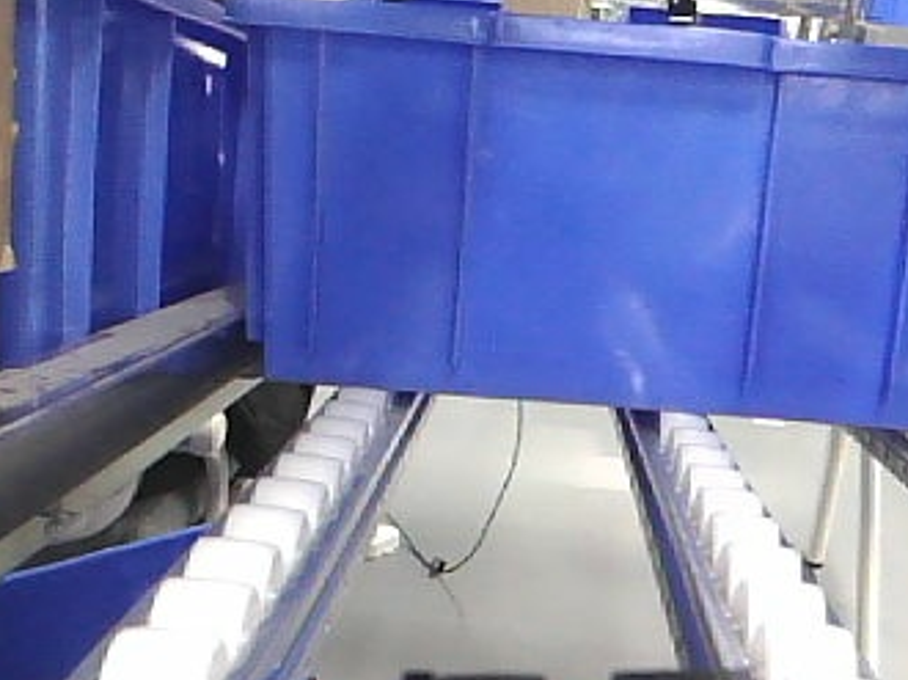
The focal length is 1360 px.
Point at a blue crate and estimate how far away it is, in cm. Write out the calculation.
Position in the image: (592, 194)
Edge pixels: (588, 402), (624, 26)
Size in pixels = √((624 - 588)² + (402 - 26)²) = 378 px
True size ≈ 16.5 cm
Depth = focal length · true size / size in pixels = 1360 · 16.5 / 378 = 59.4 cm
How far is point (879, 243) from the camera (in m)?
0.624
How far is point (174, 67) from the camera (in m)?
0.613
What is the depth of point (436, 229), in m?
0.614
